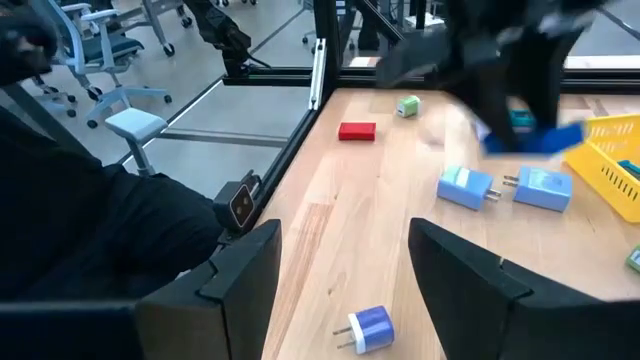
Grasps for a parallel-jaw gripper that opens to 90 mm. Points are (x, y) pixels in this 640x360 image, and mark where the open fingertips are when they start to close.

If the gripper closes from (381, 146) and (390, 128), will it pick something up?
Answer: No

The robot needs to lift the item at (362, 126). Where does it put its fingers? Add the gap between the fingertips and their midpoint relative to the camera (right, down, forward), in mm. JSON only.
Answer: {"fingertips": [[331, 138], [382, 136]], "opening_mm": 88, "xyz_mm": [65, -71, 560]}

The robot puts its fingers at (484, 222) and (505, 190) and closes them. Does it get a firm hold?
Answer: No

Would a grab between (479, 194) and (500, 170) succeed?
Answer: No

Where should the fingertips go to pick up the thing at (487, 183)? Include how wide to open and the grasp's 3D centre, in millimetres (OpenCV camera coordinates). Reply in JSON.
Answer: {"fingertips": [[431, 183], [496, 203]], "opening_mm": 82, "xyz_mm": [188, 18, 423]}

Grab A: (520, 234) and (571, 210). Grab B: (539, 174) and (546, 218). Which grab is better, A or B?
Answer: B

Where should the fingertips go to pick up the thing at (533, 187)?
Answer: [[505, 186], [574, 201]]

